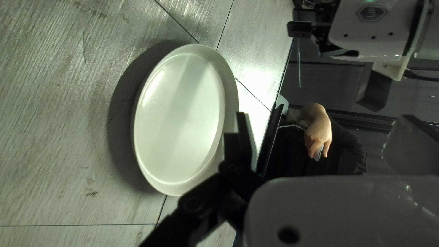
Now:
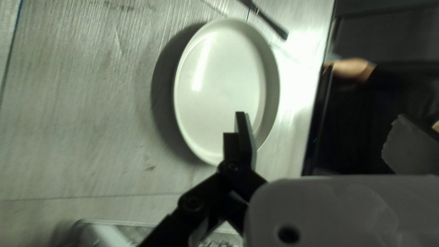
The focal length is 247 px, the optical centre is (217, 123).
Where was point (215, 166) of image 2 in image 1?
[165, 194]
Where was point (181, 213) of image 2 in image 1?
on the gripper
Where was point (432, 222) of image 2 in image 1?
on the gripper
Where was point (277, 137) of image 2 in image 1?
hidden
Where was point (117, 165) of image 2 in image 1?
[53, 187]
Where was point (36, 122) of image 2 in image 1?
out of view
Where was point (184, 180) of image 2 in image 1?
[128, 209]
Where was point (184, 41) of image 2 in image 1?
[154, 59]
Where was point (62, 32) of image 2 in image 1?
[16, 24]
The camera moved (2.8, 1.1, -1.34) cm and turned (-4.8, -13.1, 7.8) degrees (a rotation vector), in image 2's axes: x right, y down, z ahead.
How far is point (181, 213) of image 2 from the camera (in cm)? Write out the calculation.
In image 1: it moves with the camera, so can't triangulate
Depth by eye ≈ 9.3 cm
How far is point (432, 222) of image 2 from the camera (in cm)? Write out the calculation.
In image 1: it moves with the camera, so can't triangulate
Depth by eye ≈ 6.7 cm
